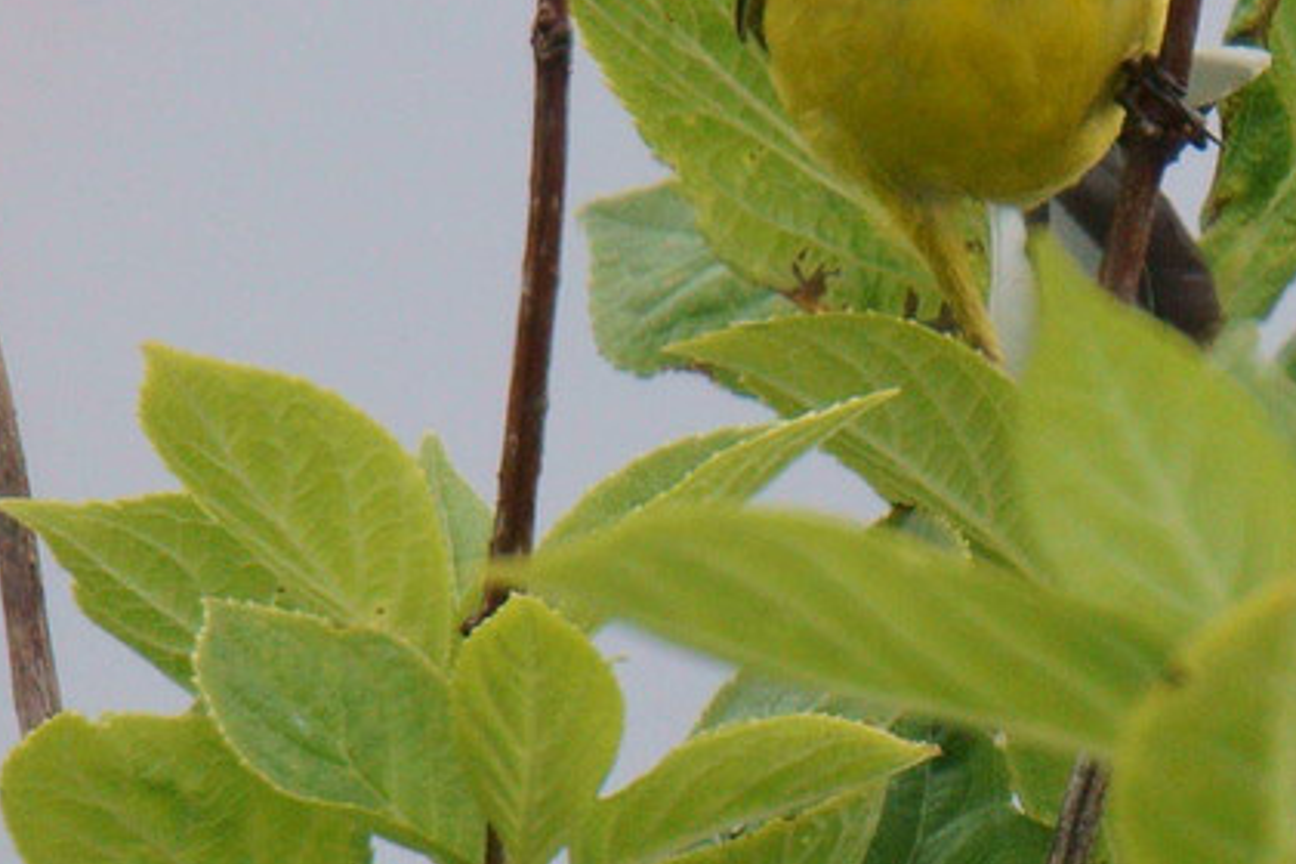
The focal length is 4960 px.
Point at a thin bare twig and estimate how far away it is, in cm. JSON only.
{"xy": [553, 66], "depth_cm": 55.0}
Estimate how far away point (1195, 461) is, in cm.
45.8
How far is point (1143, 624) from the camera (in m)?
0.46
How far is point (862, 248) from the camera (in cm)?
70.1
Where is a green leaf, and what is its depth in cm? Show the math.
Location: (865, 615)
Opposite edges: (544, 553), (1146, 677)
Size in pixels = √((1146 - 544)² + (677 - 553)²) = 615 px
True size ≈ 5.6 cm
Depth = focal length · true size / size in pixels = 4960 · 5.6 / 615 = 45.2 cm
